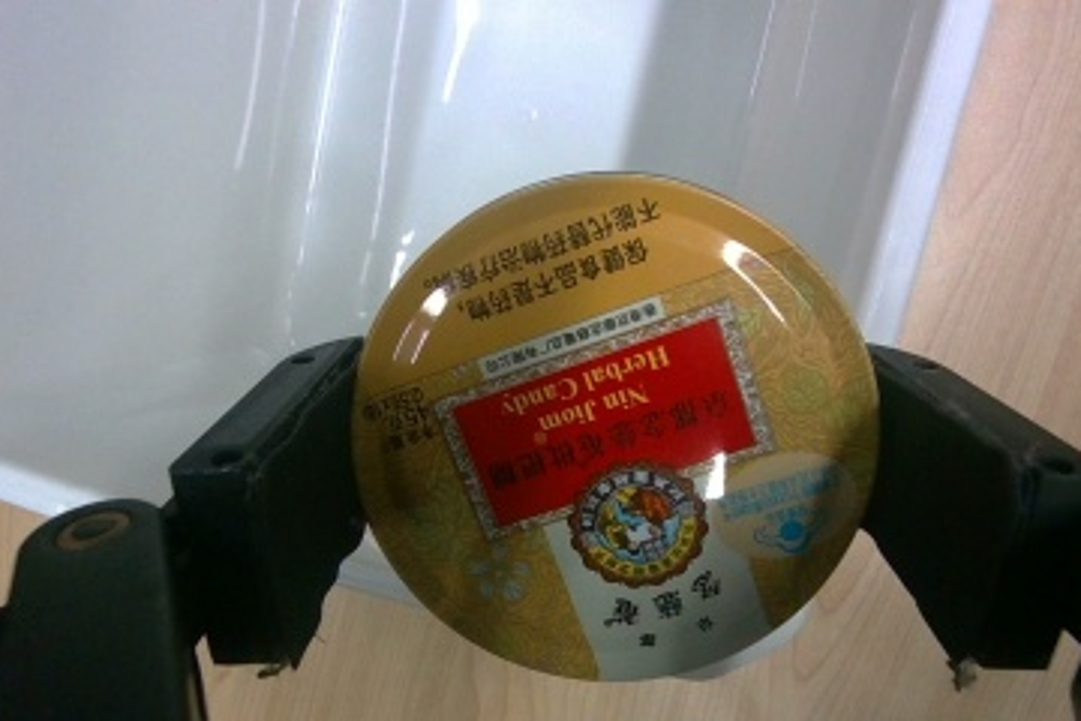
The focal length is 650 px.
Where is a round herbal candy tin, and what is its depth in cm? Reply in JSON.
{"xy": [617, 425], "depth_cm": 8.1}
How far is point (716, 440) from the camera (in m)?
0.081
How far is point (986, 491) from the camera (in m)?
0.068
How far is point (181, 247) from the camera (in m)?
0.193
